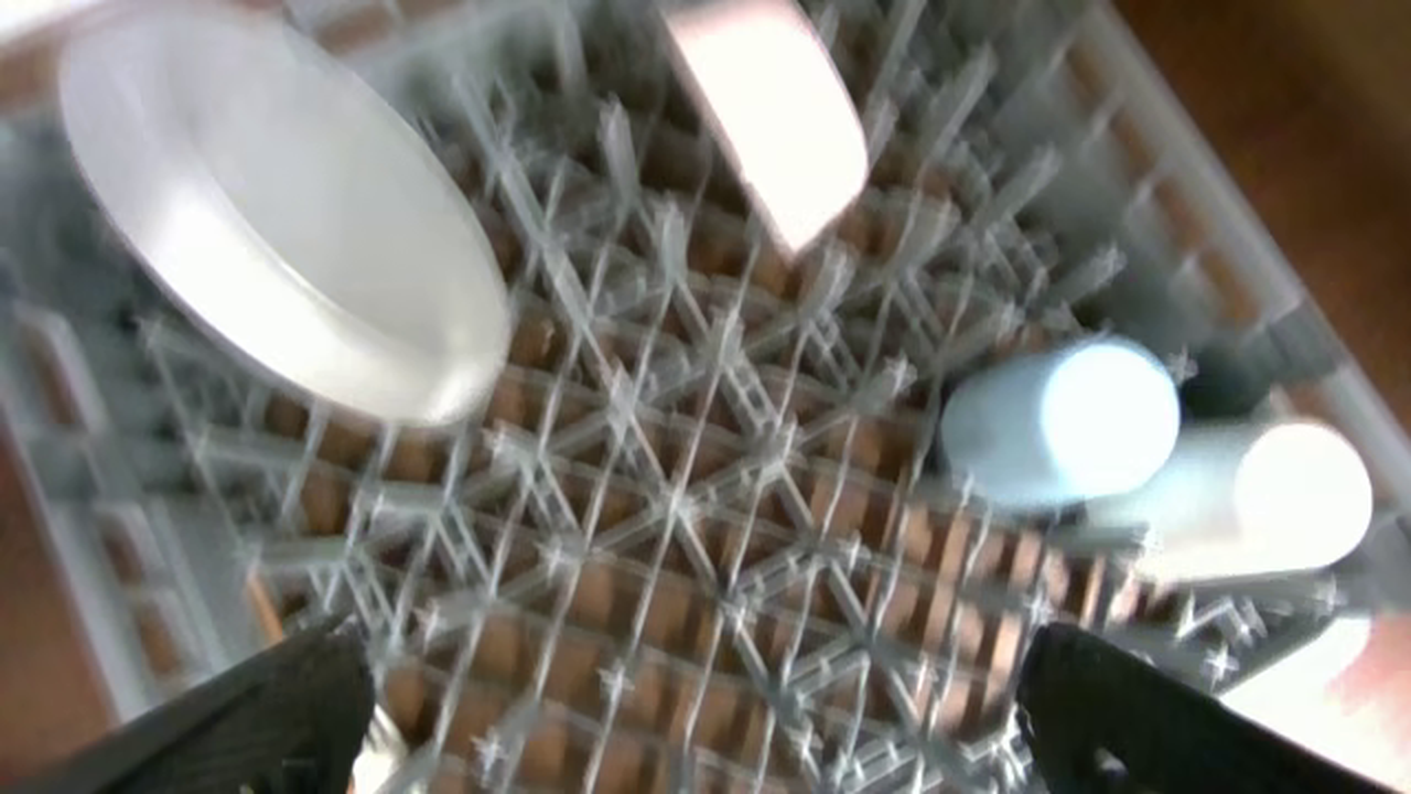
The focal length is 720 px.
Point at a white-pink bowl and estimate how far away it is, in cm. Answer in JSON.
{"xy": [768, 100], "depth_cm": 28.2}
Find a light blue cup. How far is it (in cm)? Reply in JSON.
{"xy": [1059, 420], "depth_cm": 28.1}
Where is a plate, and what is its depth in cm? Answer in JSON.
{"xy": [289, 221], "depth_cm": 22.9}
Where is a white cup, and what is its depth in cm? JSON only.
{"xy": [1266, 506], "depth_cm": 28.2}
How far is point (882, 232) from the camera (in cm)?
39.9
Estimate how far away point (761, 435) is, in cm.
37.4
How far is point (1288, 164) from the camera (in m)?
0.43
